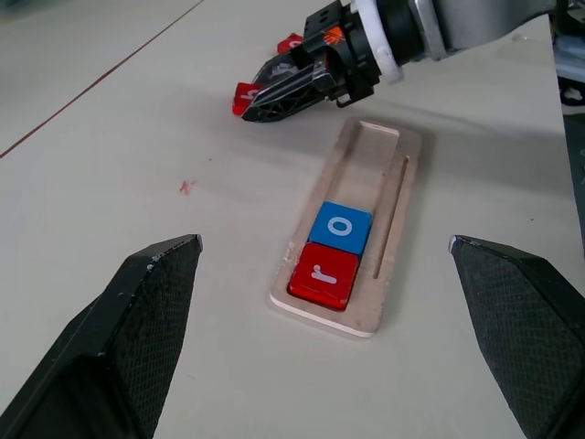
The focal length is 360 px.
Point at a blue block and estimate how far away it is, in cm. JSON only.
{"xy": [340, 228], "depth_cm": 21.0}
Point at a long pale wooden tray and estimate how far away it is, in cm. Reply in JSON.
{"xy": [370, 166], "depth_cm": 25.3}
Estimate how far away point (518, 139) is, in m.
0.286
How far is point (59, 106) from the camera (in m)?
0.273
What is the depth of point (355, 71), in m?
0.238
